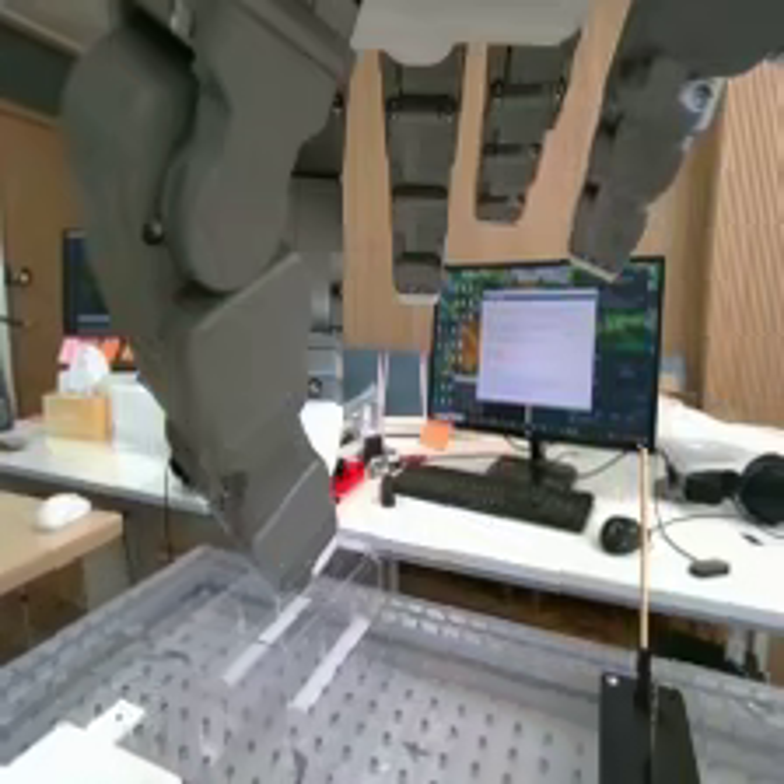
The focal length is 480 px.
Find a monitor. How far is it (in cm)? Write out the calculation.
Pixel: (547, 348)
Opposite edges: (434, 343), (658, 354)
Size in pixels = sqrt((658 - 434)^2 + (354 - 343)^2) = 224 px
Real size ≈ 52.3 cm
Depth = focal length * real size / size in pixels = 480 * 52.3 / 224 = 112.1 cm
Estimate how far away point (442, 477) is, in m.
1.129
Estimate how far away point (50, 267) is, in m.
3.678
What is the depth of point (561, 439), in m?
1.111
